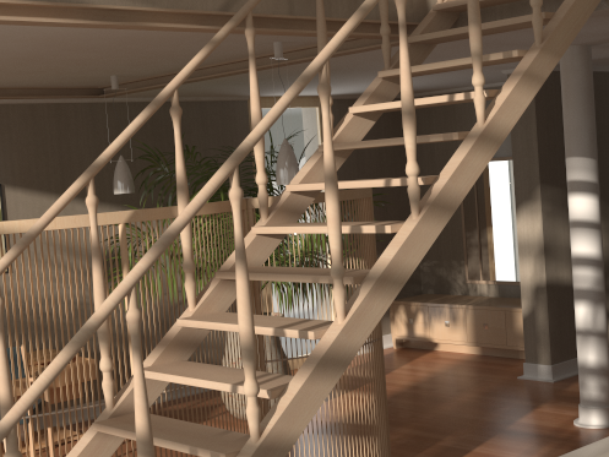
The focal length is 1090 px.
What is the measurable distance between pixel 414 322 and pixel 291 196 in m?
5.30

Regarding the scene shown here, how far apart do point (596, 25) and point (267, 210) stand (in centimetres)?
210

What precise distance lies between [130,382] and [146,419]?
43.2 inches

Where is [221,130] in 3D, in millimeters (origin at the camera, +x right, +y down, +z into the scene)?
(-687, -815, 9118)

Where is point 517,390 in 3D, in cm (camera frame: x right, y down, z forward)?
(159, 121, 800)

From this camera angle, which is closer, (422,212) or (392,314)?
(422,212)

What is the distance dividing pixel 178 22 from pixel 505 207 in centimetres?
558

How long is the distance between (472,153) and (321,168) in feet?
3.05

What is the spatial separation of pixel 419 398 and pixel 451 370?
1.02 m

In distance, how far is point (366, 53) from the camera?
6299mm

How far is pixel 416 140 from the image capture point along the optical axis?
13.5ft

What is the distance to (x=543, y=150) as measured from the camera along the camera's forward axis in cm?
817

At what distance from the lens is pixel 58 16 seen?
4.39m

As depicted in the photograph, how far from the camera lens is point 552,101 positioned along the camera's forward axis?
8.24 meters

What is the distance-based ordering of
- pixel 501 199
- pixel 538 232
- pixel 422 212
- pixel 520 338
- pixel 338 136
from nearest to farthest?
pixel 422 212 < pixel 338 136 < pixel 538 232 < pixel 520 338 < pixel 501 199

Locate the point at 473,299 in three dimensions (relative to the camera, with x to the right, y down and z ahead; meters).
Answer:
(1.54, 0.65, 9.83)

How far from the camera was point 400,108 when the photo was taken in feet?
16.3

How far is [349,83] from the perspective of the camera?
28.2ft

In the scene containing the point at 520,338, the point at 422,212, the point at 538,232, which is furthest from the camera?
the point at 520,338

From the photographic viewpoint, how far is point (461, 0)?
5.37 meters

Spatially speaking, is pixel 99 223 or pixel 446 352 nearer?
pixel 99 223

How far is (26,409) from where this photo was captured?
310 centimetres

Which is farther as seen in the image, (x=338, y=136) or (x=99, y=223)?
(x=338, y=136)
